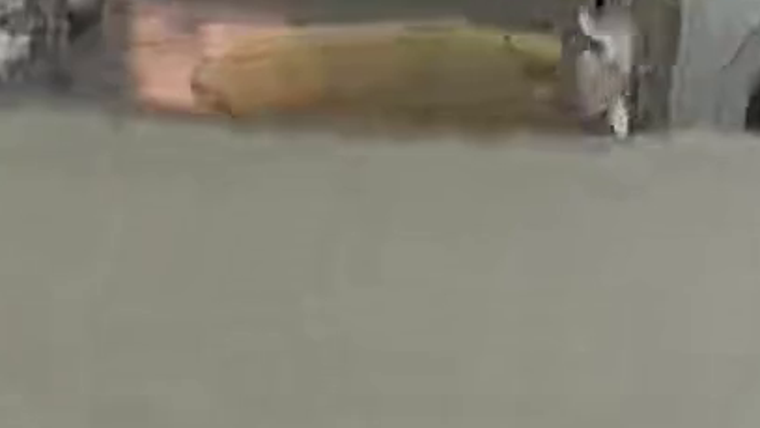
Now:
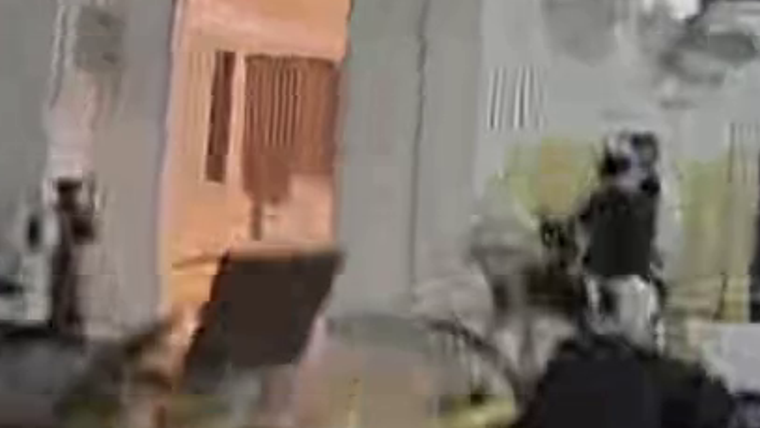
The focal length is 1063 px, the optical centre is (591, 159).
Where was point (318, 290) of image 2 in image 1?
out of view
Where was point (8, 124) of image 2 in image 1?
out of view
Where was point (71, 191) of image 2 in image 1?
out of view
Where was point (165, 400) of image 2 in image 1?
out of view
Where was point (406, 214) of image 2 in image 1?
out of view
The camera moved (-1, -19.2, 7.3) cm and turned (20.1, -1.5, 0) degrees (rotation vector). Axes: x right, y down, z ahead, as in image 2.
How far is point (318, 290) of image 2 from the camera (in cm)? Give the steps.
In image 1: out of view, so can't triangulate
Depth by eye ~ 164.1 cm
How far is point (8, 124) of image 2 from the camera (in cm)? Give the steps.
In image 1: out of view, so can't triangulate
Depth by eye ~ 547.6 cm
